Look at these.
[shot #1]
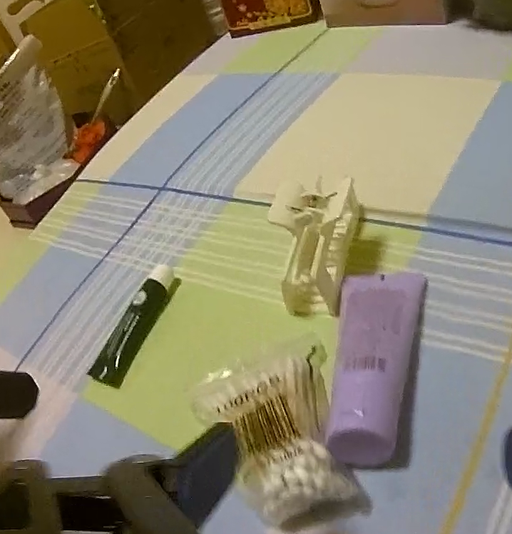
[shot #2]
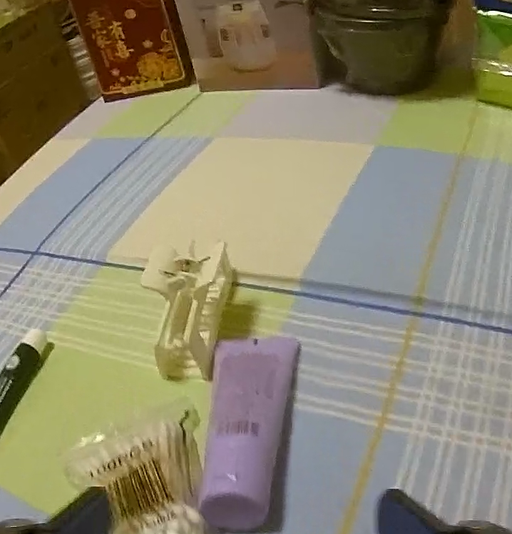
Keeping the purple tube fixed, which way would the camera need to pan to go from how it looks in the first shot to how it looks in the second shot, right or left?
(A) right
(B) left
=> A
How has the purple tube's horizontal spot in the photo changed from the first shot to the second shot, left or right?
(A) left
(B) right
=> A
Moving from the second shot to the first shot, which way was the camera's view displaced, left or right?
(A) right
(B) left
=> B
